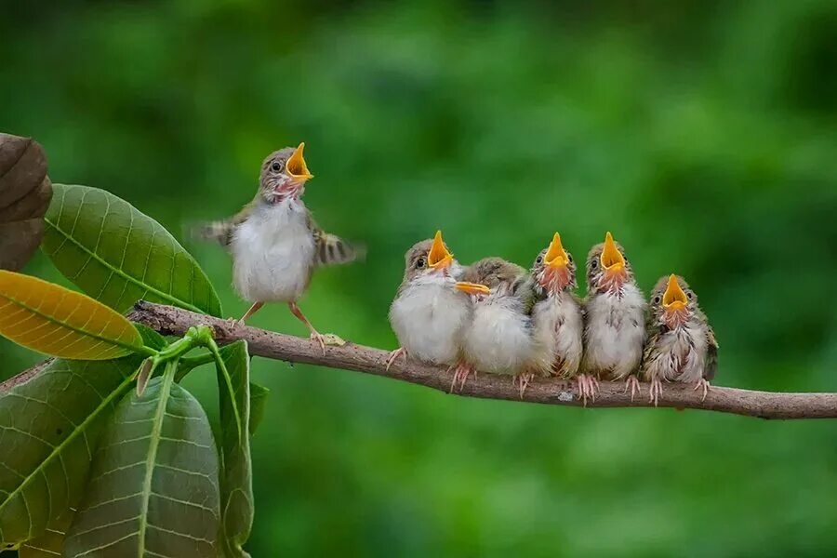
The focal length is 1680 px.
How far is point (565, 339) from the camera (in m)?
0.57
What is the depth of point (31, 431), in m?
0.45
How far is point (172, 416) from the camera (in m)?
0.45
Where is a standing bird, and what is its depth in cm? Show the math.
Pixel: (278, 240)
Edges: (272, 152), (323, 350)
Apparent size = √((323 − 272)² + (350 − 152)²) = 204 px
Real size ≈ 6.9 cm
Distance from the camera = focal length × real size / apparent size = 1680 × 6.9 / 204 = 56.8 cm
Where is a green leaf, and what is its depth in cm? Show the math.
Pixel: (121, 253)
Edges: (48, 210), (219, 311)
Apparent size = √((219 − 48)² + (311 − 210)²) = 199 px
Real size ≈ 5.7 cm
Distance from the camera = focal length × real size / apparent size = 1680 × 5.7 / 199 = 48.1 cm
